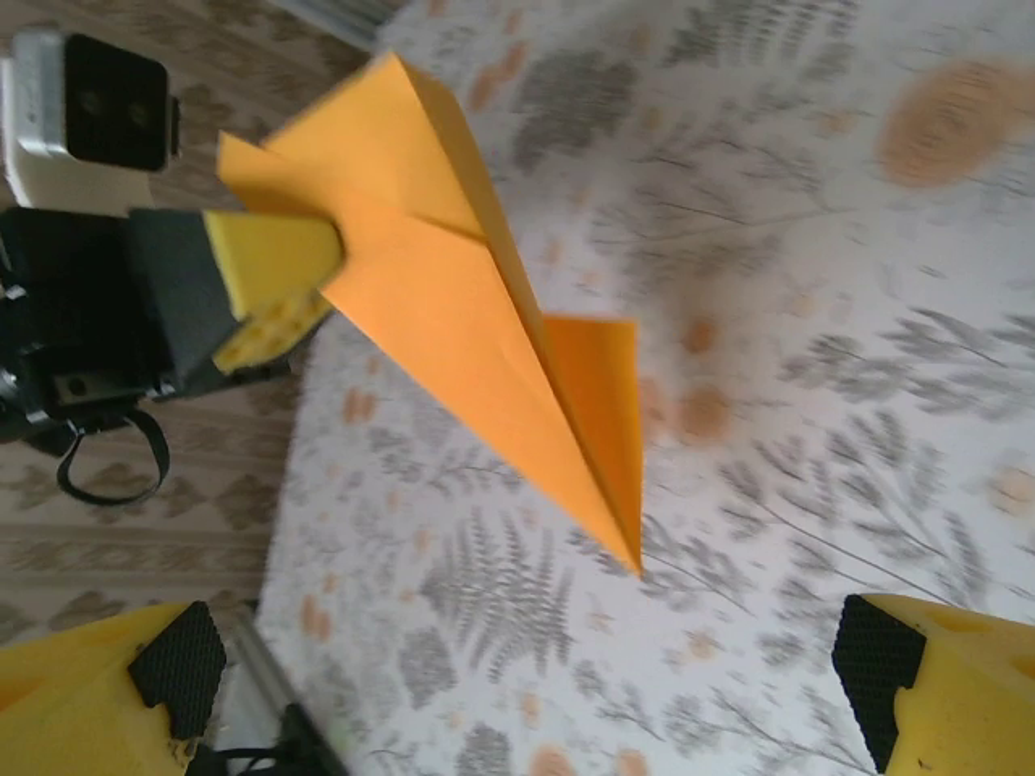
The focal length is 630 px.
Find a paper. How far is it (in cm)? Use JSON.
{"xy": [382, 160], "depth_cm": 19.7}
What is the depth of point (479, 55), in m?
0.520
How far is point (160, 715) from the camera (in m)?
0.080
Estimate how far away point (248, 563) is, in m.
0.768
